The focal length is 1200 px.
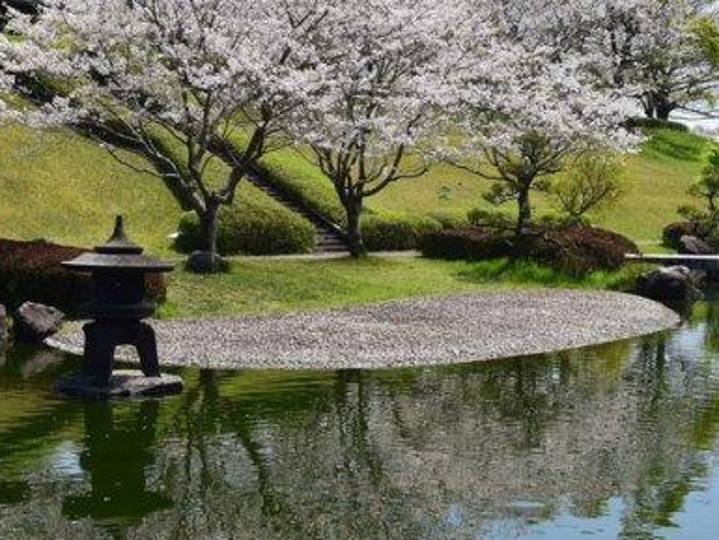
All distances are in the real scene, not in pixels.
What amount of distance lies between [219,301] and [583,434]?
13115 millimetres

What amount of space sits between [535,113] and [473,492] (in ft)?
90.4

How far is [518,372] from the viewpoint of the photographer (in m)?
21.3

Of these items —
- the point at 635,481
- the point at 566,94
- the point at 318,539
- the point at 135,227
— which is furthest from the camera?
the point at 566,94

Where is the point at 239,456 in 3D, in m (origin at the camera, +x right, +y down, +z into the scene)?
(-1.40, 2.20, 14.41)

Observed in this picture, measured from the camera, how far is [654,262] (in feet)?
138

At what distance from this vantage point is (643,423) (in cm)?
1694

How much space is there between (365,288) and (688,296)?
1118 cm

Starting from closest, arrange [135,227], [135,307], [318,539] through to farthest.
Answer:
[318,539] → [135,307] → [135,227]

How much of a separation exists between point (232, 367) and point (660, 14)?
61.9m

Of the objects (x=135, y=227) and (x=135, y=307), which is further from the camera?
(x=135, y=227)

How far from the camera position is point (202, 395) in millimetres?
18436

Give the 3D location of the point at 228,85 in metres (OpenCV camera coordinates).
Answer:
(-3.33, -4.73, 30.86)

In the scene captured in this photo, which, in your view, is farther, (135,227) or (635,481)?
(135,227)

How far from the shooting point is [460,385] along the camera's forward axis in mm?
19805

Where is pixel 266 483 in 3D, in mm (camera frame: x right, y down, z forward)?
(-1004, 2307, 13265)

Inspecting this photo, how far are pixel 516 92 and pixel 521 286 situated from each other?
8.50 metres

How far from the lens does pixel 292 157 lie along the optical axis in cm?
4907

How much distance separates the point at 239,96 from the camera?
31.1 m

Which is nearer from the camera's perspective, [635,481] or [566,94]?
[635,481]

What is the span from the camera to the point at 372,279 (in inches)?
1288

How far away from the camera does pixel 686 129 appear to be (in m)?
76.6

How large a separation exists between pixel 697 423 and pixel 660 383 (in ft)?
11.3
